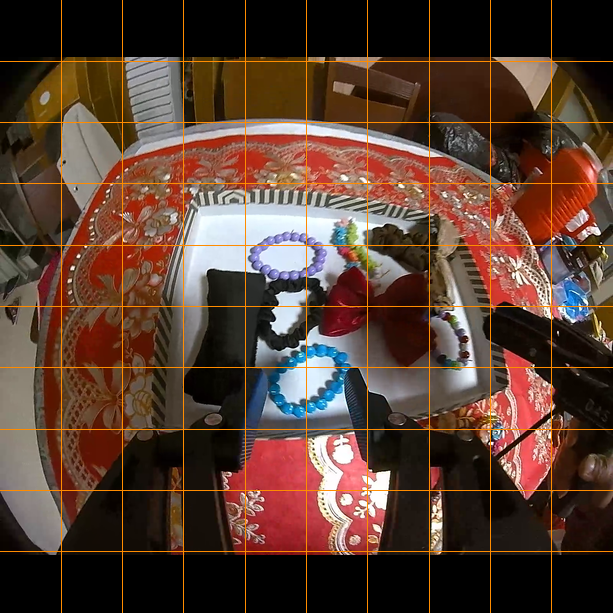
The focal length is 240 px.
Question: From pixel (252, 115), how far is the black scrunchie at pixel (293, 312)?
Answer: 87.6 centimeters

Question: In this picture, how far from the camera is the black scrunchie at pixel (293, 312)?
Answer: 20.8 centimeters

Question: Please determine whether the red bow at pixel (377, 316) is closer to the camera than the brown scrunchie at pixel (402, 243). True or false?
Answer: true

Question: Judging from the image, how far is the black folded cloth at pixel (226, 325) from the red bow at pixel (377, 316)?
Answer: 13.0 centimeters

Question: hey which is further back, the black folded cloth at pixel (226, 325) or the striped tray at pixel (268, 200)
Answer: the striped tray

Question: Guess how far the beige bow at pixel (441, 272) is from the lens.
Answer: 22.2 centimeters

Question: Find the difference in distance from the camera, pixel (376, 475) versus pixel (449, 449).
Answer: 10.0 centimeters

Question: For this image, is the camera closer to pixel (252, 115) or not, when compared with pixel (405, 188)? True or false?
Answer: false

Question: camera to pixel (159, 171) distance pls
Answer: 26.8 centimeters

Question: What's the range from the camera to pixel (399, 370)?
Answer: 20.2 centimeters

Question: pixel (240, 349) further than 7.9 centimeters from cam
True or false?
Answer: true

